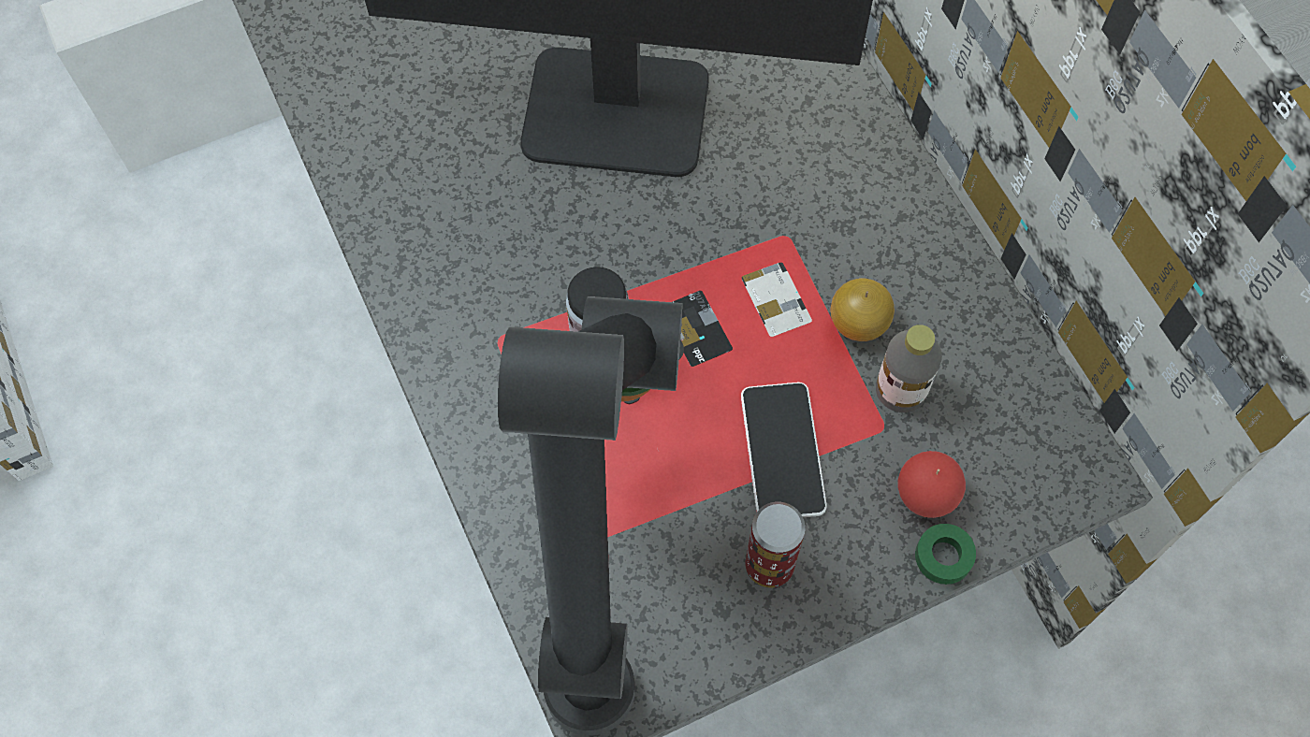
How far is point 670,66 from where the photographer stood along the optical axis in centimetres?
183.6

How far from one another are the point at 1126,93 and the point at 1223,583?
1204 millimetres

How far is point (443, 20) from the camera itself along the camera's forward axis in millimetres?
1685

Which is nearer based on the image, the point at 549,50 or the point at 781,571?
the point at 781,571

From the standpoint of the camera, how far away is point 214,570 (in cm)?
248.3

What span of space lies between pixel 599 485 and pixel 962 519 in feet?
2.117

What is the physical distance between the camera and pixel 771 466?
1.613 metres

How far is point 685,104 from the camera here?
181.2cm

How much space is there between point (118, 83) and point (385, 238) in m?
1.117

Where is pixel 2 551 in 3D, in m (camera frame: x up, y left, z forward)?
(-0.313, 1.118, 2.498)

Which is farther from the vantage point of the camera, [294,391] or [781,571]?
[294,391]

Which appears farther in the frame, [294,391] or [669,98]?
[294,391]

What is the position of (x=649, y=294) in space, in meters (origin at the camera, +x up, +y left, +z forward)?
(0.087, 0.006, 1.712)

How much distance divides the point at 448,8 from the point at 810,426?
2.062ft

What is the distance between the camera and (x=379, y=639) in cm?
243.3

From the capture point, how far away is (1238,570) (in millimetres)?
2479

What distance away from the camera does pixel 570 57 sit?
72.52 inches
